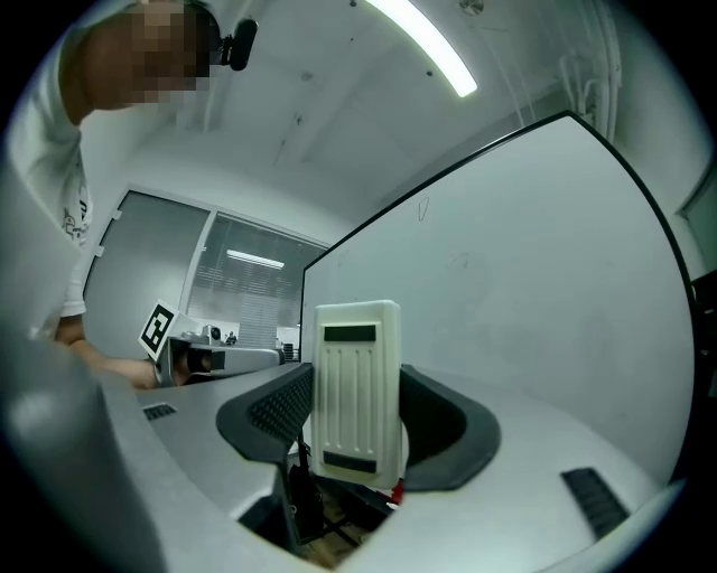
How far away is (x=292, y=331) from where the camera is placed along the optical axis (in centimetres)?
145.9

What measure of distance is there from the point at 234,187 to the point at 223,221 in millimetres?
420

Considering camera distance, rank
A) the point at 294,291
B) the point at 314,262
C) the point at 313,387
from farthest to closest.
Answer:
the point at 294,291 → the point at 314,262 → the point at 313,387

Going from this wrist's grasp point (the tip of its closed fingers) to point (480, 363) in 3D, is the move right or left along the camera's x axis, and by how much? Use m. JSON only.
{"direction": "right", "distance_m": 0.230}

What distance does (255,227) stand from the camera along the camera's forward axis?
56.64 inches

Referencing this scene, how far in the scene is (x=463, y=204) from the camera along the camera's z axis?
33.9 centimetres

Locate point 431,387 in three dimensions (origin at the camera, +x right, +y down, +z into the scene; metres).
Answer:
(0.032, 0.046, 0.065)

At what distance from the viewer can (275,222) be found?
5.159ft

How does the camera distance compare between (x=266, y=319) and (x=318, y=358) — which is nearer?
(x=318, y=358)

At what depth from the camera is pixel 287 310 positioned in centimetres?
147.3

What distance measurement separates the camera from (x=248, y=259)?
1340 millimetres

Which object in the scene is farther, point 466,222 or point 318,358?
point 466,222

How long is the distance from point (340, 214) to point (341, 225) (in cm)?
18.0

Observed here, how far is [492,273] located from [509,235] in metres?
0.084

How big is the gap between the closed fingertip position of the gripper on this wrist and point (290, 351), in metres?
1.539

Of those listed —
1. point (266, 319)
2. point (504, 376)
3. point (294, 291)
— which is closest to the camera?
point (504, 376)

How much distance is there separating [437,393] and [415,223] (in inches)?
17.56

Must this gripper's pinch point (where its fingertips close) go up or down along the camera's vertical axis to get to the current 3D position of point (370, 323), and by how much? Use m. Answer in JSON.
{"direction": "up", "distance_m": 0.030}

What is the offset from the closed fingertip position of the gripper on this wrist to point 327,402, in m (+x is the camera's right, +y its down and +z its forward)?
(-0.011, 0.015, -0.022)

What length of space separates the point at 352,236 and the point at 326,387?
23.71 inches

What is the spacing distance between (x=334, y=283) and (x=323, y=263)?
0.155m

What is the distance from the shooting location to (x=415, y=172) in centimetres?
230.4

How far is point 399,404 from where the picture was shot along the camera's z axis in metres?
0.082

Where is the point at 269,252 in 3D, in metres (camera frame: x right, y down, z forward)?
(-0.851, -0.300, 1.486)

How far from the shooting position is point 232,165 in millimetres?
1349

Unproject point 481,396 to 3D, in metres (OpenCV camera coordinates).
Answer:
(0.224, 0.208, 0.237)
